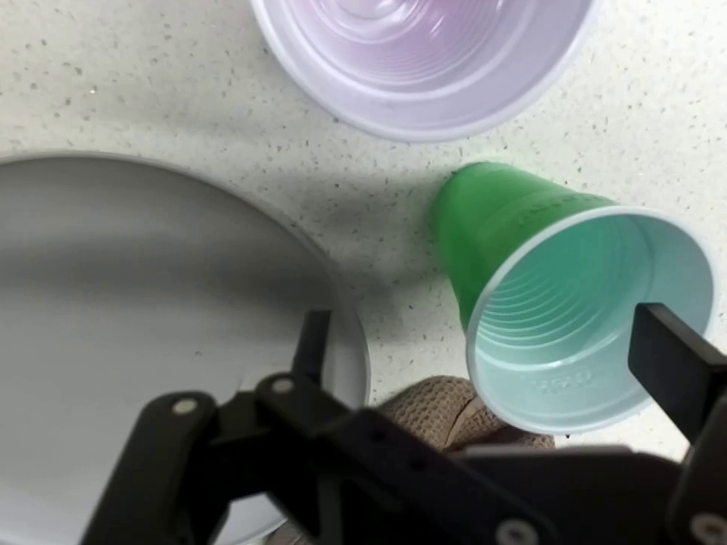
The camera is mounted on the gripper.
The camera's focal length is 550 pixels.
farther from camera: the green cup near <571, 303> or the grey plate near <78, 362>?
The grey plate.

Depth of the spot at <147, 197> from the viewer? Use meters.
0.261m.

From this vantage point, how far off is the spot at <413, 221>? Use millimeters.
290mm.

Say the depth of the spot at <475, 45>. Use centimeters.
18.4cm.

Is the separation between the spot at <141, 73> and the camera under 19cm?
No.

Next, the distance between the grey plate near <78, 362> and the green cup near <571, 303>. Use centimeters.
25.1cm.

